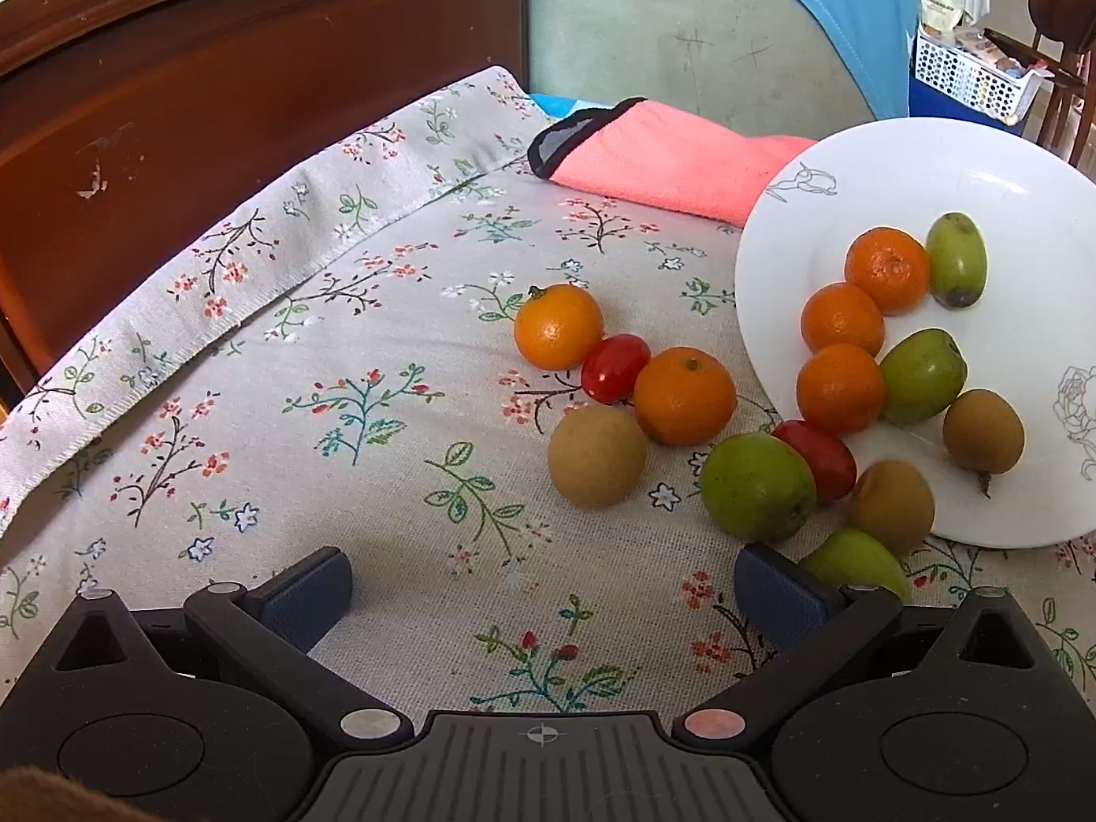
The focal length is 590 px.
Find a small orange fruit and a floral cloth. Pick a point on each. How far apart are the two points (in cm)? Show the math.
Small orange fruit: at (559, 323), depth ≈ 19.6 cm
Floral cloth: at (317, 376), depth ≈ 21.1 cm
Difference in the image plane ≈ 9.2 cm
Depth difference = 21.1 - 19.6 = 1.5 cm
Straight-line distance = √(difference in the image plane² + depth difference²) = √(9.2² + 1.5²) = 9.3 cm
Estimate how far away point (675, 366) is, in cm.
17.6
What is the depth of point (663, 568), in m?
0.156
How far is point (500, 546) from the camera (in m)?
0.161
